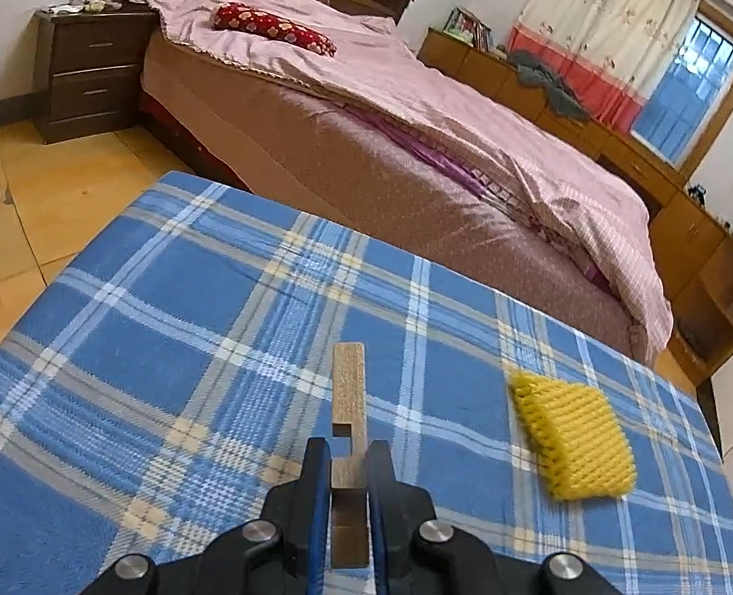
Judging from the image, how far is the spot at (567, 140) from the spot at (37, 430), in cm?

roughly 322.6 cm

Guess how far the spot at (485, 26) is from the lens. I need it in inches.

roughly 116.6 in

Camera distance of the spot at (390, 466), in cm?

roughly 10.4 cm

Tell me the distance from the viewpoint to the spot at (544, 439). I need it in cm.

roughly 19.7 cm

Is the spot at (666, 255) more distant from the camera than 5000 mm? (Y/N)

N

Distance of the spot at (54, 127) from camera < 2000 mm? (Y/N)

Y

